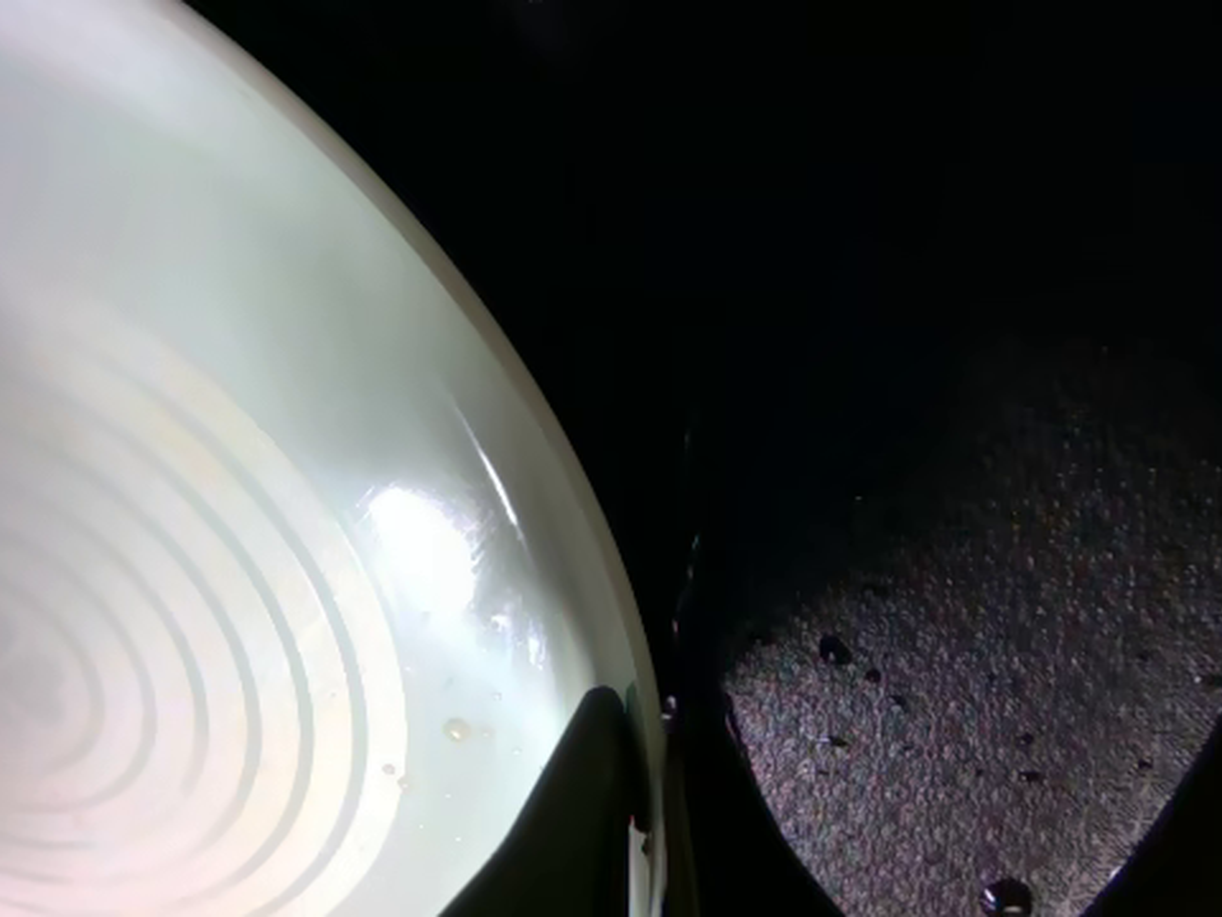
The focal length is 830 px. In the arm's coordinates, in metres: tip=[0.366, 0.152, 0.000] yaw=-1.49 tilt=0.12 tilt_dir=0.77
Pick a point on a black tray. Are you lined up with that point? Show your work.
Black tray: pixel (1027, 635)
Where the gripper would land: (638, 728)
Error right in the image ≈ 0.042 m
Error up in the image ≈ 0.016 m
Image right, in the arm's axes = (cos(yaw), sin(yaw)) = (cos(-1.49), sin(-1.49)) = (0.081, -0.997)
Image up, in the arm's axes = (-sin(yaw), cos(yaw)) = (0.997, 0.081)
Move = error right × image right + error up × image up = 0.042 × (0.081, -0.997) + 0.016 × (0.997, 0.081) = (0.019, -0.041) m
Target = tip + move = (0.366, 0.152) + (0.019, -0.041) = (0.385, 0.111) m
Distance to move = √(0.019² + (-0.041)²) = 0.045 m
Lined up (within 0.02 m)? 0.045 ≥ 0.02, so no
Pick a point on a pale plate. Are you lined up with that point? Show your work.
Pale plate: pixel (138, 587)
Where the gripper would land: (638, 728)
Error right in the image ≈ -0.062 m
Error up in the image ≈ 0.016 m
Image right, in the arm's axes = (cos(yaw), sin(yaw)) = (cos(-1.49), sin(-1.49)) = (0.081, -0.997)
Image up, in the arm's axes = (-sin(yaw), cos(yaw)) = (0.997, 0.081)
Move = error right × image right + error up × image up = -0.062 × (0.081, -0.997) + 0.016 × (0.997, 0.081) = (0.011, 0.063) m
Target = tip + move = (0.366, 0.152) + (0.011, 0.063) = (0.377, 0.215) m
Distance to move = √(0.011² + 0.063²) = 0.064 m
Lined up (within 0.02 m)? 0.064 ≥ 0.02, so no
